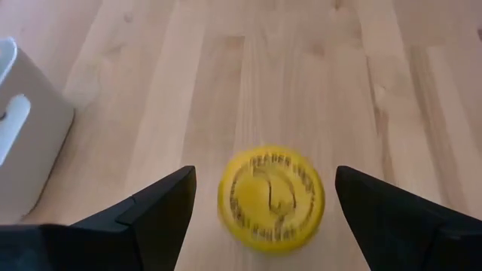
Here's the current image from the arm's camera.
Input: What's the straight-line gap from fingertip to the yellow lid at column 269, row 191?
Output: 0.2 inches
